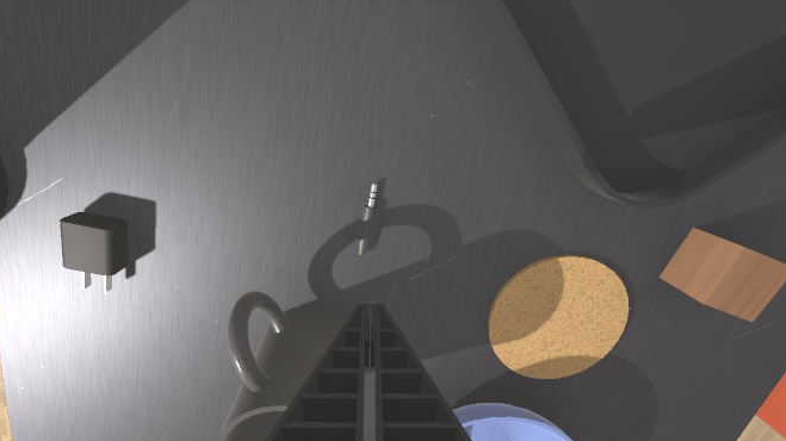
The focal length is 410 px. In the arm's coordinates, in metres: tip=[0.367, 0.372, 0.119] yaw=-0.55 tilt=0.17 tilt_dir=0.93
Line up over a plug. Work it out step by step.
Plug: at (367, 222)
Going straight down, the gripper lands at: (369, 240)
Gap right in the picture ≈ -0.001 m
Gap up in the picture ≈ 0.012 m
Picture right, in the arm's axes = (cos(yaw), sin(yaw)) = (cos(-0.55), sin(-0.55)) = (0.853, -0.523)
Picture up, in the arm's axes = (-sin(yaw), cos(yaw)) = (0.523, 0.853)
Move = gap right × picture right + gap up × picture up = -0.001 × (0.853, -0.523) + 0.012 × (0.523, 0.853) = (0.005, 0.011) m
New position = tip + move = (0.367, 0.372) + (0.005, 0.011) = (0.372, 0.383) m
Length of the move = √(0.005² + 0.011²) = 0.012 m
Lined up before moving (within 0.02 m)? 0.012 < 0.02, so yes
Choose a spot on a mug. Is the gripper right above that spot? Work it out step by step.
Mug: at (280, 366)
Going straight down, the gripper lands at: (369, 240)
Gap right in the picture ≈ -0.047 m
Gap up in the picture ≈ -0.050 m
Picture right, in the arm's axes = (cos(yaw), sin(yaw)) = (cos(-0.55), sin(-0.55)) = (0.853, -0.523)
Picture up, in the arm's axes = (-sin(yaw), cos(yaw)) = (0.523, 0.853)
Move = gap right × picture right + gap up × picture up = -0.047 × (0.853, -0.523) + (-0.050) × (0.523, 0.853) = (-0.066, -0.018) m
New position = tip + move = (0.367, 0.372) + (-0.066, -0.018) = (0.301, 0.354) m
Length of the move = √((-0.066)² + (-0.018)²) = 0.068 m
Lined up (within 0.02 m)? 0.068 ≥ 0.02, so no
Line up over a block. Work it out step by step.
Block: at (725, 274)
Going straight down, the gripper lands at: (369, 240)
Gap right in the picture ≈ 0.204 m
Gap up in the picture ≈ -0.009 m
Picture right, in the arm's axes = (cos(yaw), sin(yaw)) = (cos(-0.55), sin(-0.55)) = (0.853, -0.523)
Picture up, in the arm's axes = (-sin(yaw), cos(yaw)) = (0.523, 0.853)
Move = gap right × picture right + gap up × picture up = 0.204 × (0.853, -0.523) + (-0.009) × (0.523, 0.853) = (0.169, -0.114) m
New position = tip + move = (0.367, 0.372) + (0.169, -0.114) = (0.536, 0.258) m
Length of the move = √(0.169² + (-0.114)²) = 0.204 m
Lined up before moving (within 0.02 m)? 0.204 ≥ 0.02, so no
